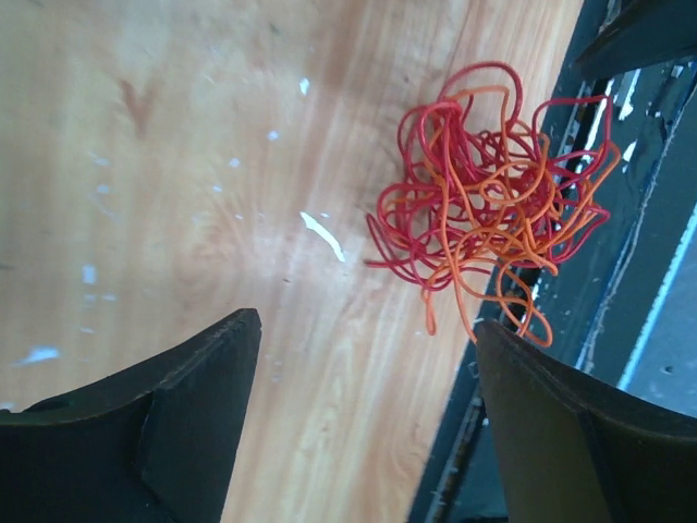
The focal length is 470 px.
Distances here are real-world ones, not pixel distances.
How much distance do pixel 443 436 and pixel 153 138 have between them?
25.3 cm

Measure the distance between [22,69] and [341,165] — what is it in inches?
5.15

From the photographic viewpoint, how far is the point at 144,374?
94 mm

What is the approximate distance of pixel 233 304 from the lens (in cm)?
23.5

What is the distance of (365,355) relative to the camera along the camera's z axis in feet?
0.89

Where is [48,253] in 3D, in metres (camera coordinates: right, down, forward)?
(-0.125, -0.003, 0.200)

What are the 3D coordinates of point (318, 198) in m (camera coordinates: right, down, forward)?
(-0.014, -0.031, 0.232)

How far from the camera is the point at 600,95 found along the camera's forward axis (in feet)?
0.89

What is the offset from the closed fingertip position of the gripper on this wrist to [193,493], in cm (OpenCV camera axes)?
(-3.8, 2.8, -5.1)

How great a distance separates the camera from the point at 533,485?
9.3cm

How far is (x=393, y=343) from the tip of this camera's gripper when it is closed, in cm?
13.1

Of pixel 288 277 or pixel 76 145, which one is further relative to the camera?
pixel 288 277

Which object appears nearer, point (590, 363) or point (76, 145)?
point (76, 145)

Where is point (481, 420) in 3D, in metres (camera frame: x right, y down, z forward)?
(0.094, 0.111, 0.324)

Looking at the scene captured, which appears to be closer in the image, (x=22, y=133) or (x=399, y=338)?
(x=22, y=133)

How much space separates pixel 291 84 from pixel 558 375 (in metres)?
0.17

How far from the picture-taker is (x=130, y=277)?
0.702 ft

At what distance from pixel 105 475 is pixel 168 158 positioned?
16.3cm

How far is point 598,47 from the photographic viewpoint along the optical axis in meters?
0.12

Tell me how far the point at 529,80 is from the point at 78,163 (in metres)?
0.22

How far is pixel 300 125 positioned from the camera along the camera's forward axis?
0.717 ft

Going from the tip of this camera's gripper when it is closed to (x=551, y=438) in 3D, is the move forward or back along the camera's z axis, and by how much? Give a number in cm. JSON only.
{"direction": "back", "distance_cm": 6.5}

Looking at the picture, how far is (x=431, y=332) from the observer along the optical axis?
0.913ft

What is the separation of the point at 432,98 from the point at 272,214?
9.9cm

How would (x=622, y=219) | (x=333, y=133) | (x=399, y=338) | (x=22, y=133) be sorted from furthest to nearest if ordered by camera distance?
(x=622, y=219), (x=399, y=338), (x=333, y=133), (x=22, y=133)

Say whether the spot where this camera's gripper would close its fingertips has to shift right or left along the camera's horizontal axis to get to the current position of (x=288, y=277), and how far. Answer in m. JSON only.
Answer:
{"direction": "left", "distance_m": 0.036}

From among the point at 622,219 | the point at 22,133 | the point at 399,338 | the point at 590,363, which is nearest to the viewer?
the point at 22,133
